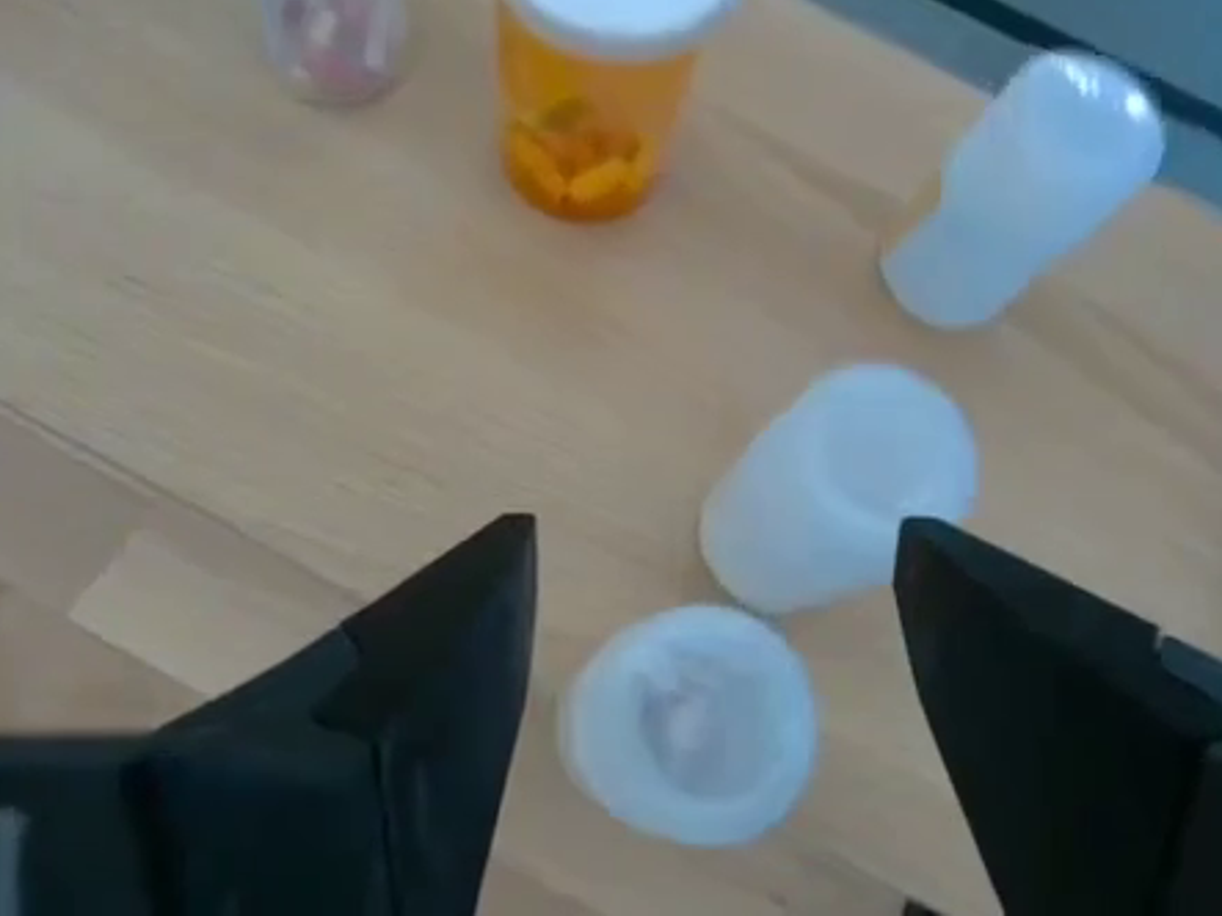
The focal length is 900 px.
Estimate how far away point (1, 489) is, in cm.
31.3
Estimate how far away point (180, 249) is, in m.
0.198
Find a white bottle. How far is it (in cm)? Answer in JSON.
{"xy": [688, 727], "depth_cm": 12.1}
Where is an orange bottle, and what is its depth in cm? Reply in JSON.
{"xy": [608, 62], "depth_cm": 16.2}
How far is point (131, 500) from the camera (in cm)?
31.8
